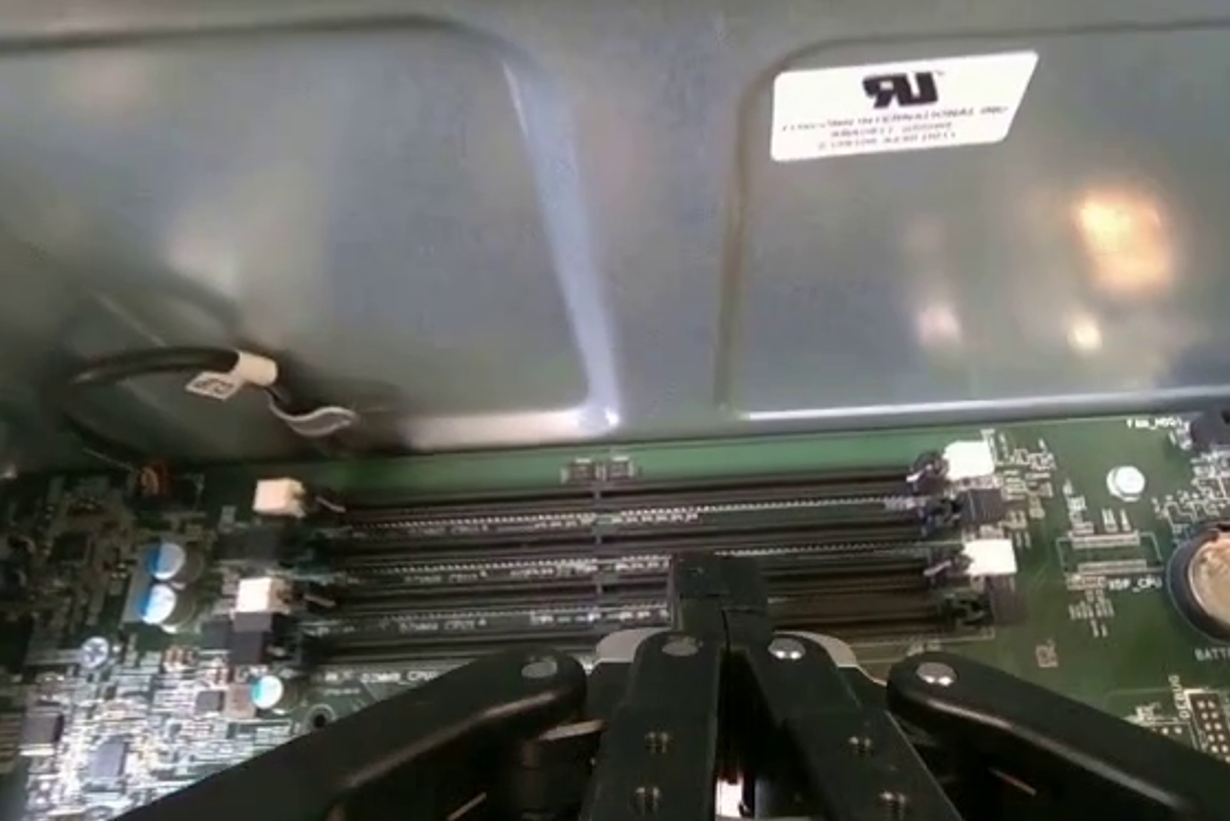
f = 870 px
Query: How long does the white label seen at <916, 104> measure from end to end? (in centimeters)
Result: 3.0 centimeters
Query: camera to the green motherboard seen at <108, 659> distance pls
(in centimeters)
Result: 18.5 centimeters
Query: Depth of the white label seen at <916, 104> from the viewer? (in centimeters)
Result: 10.4 centimeters
